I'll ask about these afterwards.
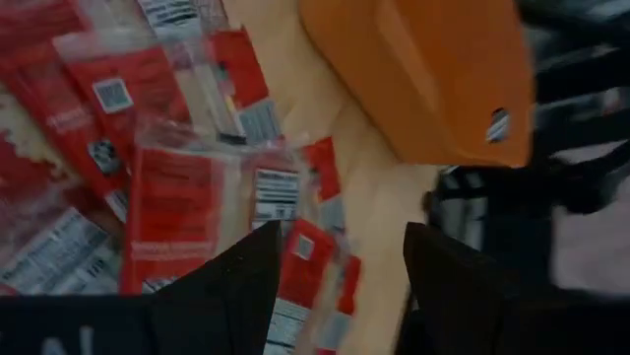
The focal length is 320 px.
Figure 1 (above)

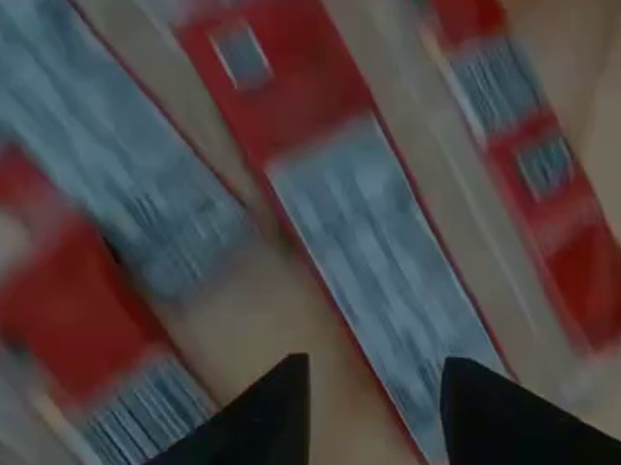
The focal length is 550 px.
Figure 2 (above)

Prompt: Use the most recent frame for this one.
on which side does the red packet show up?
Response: right

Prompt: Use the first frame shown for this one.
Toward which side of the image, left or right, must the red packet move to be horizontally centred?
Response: right

